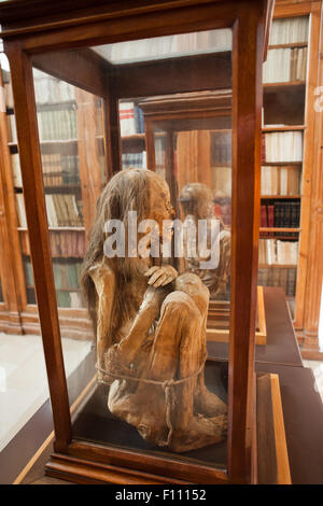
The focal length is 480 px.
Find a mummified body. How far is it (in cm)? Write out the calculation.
Position in the image: (150, 326)
Edges: (115, 176), (180, 451)
Apparent size = sqrt((180 - 115)^2 + (451 - 176)^2) = 283 px
Physical size: about 76.9 cm
Distance from the camera = focal length * physical size / apparent size = 480 * 76.9 / 283 = 130.4 cm
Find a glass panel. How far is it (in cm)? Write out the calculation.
Position in the image: (157, 259)
Edges: (154, 453), (177, 37)
Apparent size = sqrt((177 - 154)^2 + (453 - 37)^2) = 417 px
Physical size: about 110.9 cm
Distance from the camera = focal length * physical size / apparent size = 480 * 110.9 / 417 = 127.7 cm
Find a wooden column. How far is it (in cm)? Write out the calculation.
Position in the image: (41, 238)
Edges: (15, 41), (64, 451)
Apparent size = sqrt((64 - 15)^2 + (451 - 41)^2) = 413 px
Physical size: about 106.2 cm
Distance from the camera = focal length * physical size / apparent size = 480 * 106.2 / 413 = 123.4 cm
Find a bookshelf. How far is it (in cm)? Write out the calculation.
Position in the image: (282, 153)
Edges: (291, 15), (293, 317)
Apparent size = sqrt((293 - 291)^2 + (317 - 15)^2) = 302 px
Physical size: about 189.3 cm
Distance from the camera = focal length * physical size / apparent size = 480 * 189.3 / 302 = 300.9 cm
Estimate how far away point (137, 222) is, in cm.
124.7
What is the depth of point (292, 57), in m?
2.873
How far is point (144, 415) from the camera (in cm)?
134.9
